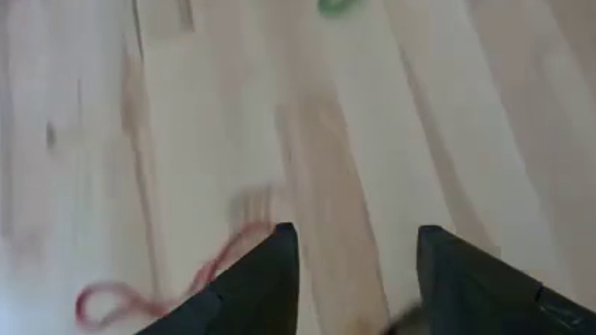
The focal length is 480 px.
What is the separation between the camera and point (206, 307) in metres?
0.069

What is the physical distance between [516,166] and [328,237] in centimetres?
11.2

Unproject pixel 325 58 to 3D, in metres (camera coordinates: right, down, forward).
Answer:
(0.018, -0.070, 0.308)

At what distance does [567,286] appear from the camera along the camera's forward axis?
0.238 meters

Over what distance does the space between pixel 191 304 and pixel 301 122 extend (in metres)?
0.238

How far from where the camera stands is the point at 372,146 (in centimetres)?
28.5

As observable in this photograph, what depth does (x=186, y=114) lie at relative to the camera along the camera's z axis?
0.330 metres

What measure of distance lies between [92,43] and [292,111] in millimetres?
176

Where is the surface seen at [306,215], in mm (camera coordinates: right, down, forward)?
(5, 29, 288)

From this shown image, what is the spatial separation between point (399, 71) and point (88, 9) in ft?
0.826

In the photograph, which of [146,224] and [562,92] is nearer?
[562,92]

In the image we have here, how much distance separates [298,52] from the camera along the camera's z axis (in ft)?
1.032

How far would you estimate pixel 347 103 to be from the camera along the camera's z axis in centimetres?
29.6

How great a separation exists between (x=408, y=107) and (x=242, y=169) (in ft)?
0.362

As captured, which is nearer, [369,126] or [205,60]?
[369,126]

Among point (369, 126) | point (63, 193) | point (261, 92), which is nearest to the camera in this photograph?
point (369, 126)

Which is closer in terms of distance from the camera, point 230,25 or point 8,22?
point 230,25

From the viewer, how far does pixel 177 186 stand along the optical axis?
31.9 centimetres

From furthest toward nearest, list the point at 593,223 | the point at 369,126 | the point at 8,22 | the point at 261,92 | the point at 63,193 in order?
the point at 8,22 > the point at 63,193 > the point at 261,92 > the point at 369,126 > the point at 593,223

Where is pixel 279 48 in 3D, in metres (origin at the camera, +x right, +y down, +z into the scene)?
(-0.012, -0.080, 0.319)

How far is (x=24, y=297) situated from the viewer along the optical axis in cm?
33.6

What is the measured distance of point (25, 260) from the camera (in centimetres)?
34.3

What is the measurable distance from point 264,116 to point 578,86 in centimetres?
18.5
